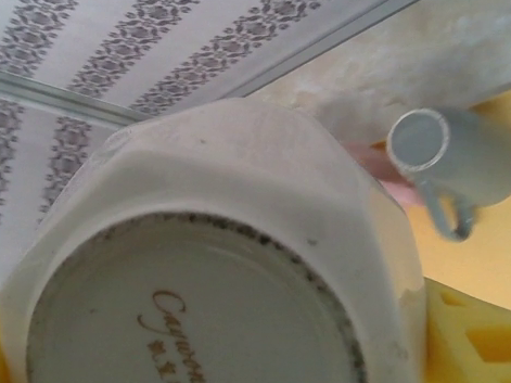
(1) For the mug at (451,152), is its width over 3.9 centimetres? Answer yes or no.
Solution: Yes
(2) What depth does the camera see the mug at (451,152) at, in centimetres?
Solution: 31.9 centimetres
